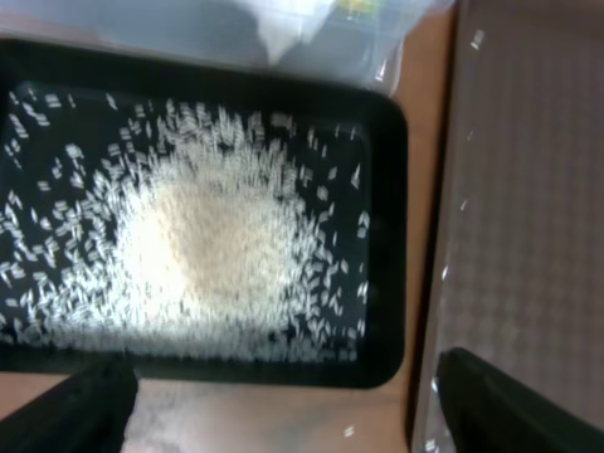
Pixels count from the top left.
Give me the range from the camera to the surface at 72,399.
~7.3 centimeters
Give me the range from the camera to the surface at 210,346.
~25.5 centimeters
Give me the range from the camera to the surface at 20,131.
~25.7 centimeters
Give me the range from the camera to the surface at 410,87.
~32.1 centimeters
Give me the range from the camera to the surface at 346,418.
~26.7 centimeters
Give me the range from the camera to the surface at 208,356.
~25.4 centimeters
